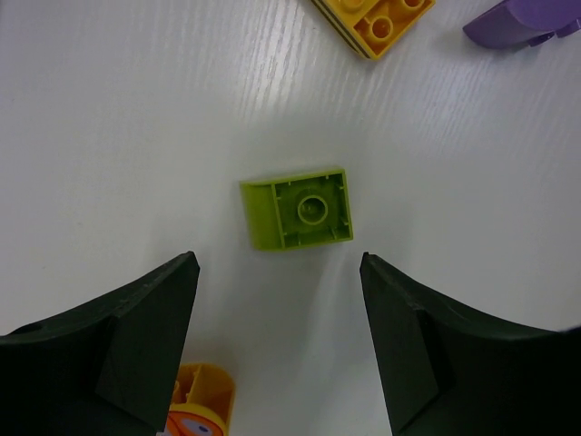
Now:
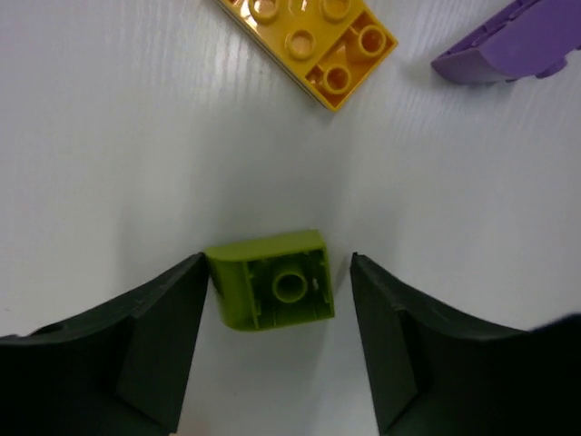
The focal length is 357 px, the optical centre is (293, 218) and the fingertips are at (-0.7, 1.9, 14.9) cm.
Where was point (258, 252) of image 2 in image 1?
[285, 177]
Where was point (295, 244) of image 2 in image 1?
[318, 171]
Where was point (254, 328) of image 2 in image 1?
[281, 247]
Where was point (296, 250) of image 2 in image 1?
[318, 174]
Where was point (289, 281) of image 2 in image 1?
[312, 204]
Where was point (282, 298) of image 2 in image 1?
[306, 220]
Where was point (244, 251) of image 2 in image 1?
[273, 178]
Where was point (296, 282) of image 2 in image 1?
[318, 206]
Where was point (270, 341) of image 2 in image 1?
[293, 269]
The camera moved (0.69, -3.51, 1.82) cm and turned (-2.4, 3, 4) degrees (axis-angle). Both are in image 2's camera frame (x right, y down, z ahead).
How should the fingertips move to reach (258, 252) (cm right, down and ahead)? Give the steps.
Same point in image 1: (285, 177)
Lens distortion: small
Without the rotation = (285, 177) rotated by (2.4, -3, -4) degrees = (263, 163)
Shift in y = 163 - 252 = -89 px
Pixels from centre = 163 - 218 = -55 px
Depth = (focal length * move down - pixels from centre * move ahead) / shift = (357 * (-3.51) - (-55) * 1.82) / (-89) = (-1253.07 - (-100.1)) / (-89) = -1152.97 / (-89) = 13.0 cm
Right of the camera = (x - centre x) * depth / focal length = (258 - 293) * 13.0 / 357 = -1.3 cm
Down from the camera = (y - centre y) * depth / focal length = (252 - 218) * 13.0 / 357 = 1.2 cm
From the fingertips = (right, down, depth) - fingertips = (-1.3, 1.2, 13.0) - (-0.7, 1.9, 14.9) = (-0.6, -0.7, -1.9) cm
Between the fingers? no
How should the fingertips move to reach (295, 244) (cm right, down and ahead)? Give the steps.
Same point in image 1: (318, 171)
Lens distortion: small
Without the rotation = (318, 171) rotated by (2.4, -3, -4) degrees = (296, 155)
Shift in y = 155 - 244 = -89 px
Pixels from centre = 155 - 218 = -63 px
Depth = (focal length * move down - pixels from centre * move ahead) / shift = (357 * (-3.51) - (-63) * 1.82) / (-89) = (-1253.07 - (-114.66)) / (-89) = -1138.41 / (-89) = 12.8 cm
Right of the camera = (x - centre x) * depth / focal length = (295 - 293) * 12.8 / 357 = 0.1 cm
Down from the camera = (y - centre y) * depth / focal length = (244 - 218) * 12.8 / 357 = 0.9 cm
From the fingertips = (right, down, depth) - fingertips = (0.1, 0.9, 12.8) - (-0.7, 1.9, 14.9) = (0.8, -1.0, -2.1) cm
Between the fingers? no
